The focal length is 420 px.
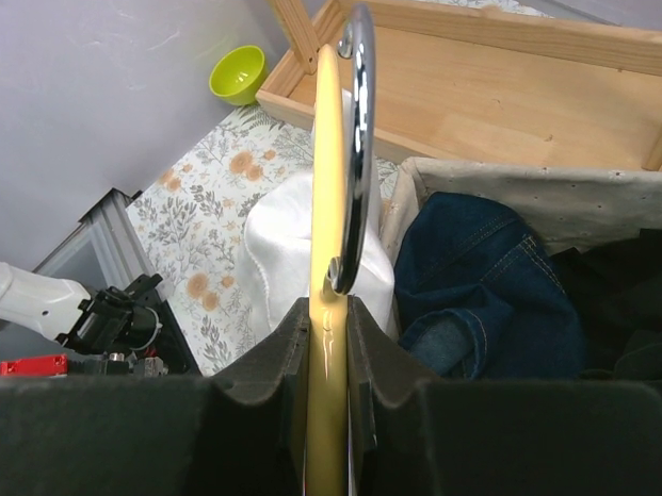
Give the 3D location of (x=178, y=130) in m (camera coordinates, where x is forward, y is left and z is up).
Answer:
(0.802, 0.292, 0.225)

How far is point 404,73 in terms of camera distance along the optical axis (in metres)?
0.643

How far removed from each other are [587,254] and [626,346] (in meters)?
0.112

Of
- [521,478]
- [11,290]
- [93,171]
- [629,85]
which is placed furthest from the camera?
[93,171]

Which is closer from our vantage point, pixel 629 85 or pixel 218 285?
pixel 629 85

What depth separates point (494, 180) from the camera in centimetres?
34.4

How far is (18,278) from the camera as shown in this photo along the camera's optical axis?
0.469 metres

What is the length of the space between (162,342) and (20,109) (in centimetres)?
41.5

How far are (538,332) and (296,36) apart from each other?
564 millimetres

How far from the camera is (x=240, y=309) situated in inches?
23.50

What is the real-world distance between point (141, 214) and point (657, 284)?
0.751 metres

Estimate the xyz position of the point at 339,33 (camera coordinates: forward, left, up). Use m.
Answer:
(0.735, -0.015, 0.377)

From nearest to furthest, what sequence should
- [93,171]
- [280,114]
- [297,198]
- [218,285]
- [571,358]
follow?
1. [297,198]
2. [571,358]
3. [218,285]
4. [280,114]
5. [93,171]

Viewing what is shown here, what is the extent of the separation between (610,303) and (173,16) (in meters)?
0.714

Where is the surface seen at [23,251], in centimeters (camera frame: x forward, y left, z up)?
(79.4, 58.6, -0.7)

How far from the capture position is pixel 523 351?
33.6 cm

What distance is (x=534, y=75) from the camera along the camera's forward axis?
1.823 feet

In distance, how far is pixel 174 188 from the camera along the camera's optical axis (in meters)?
0.753

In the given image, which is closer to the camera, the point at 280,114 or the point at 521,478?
the point at 521,478

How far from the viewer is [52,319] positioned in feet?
1.617

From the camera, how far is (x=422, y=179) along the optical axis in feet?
1.212

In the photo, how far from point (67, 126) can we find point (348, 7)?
50.8 centimetres

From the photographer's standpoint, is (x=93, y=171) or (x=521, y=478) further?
(x=93, y=171)
